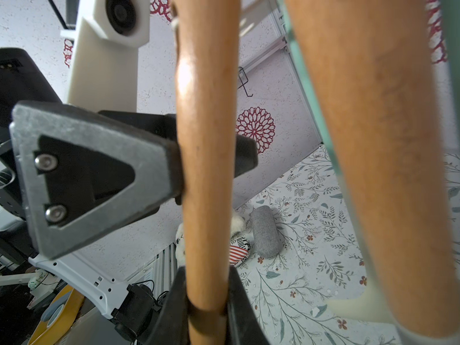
measured fingertip distance to the wooden handle at x=362, y=40: 3.9 inches
